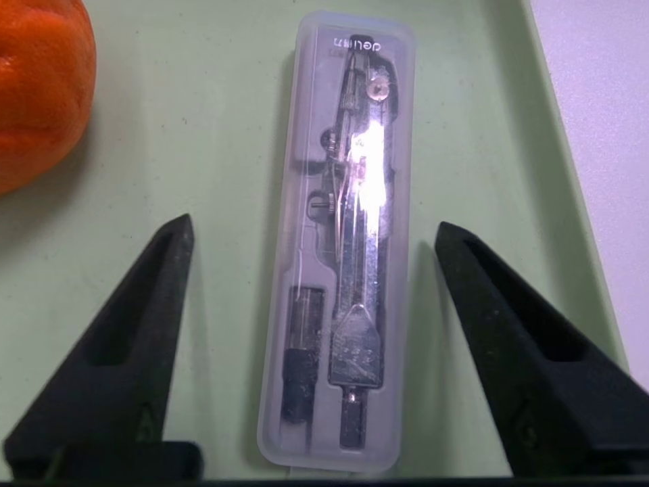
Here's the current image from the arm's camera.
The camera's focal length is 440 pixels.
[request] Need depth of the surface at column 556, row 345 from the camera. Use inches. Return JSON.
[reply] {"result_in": 3.4}
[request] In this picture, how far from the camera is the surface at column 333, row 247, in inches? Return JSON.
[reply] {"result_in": 4.7}
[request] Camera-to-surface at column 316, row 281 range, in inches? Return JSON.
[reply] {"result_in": 4.6}
